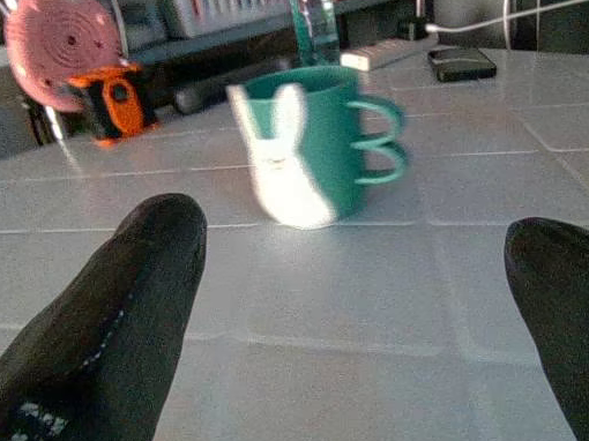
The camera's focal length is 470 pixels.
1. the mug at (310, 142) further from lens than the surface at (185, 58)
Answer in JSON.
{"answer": false}
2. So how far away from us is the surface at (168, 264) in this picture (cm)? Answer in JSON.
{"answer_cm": 8.0}
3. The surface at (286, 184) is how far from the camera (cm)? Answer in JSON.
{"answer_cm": 27.4}
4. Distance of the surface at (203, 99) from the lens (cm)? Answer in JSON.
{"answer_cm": 58.6}
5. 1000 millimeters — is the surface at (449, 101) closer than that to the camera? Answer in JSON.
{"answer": true}
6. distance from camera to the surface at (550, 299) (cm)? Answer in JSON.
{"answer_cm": 8.2}
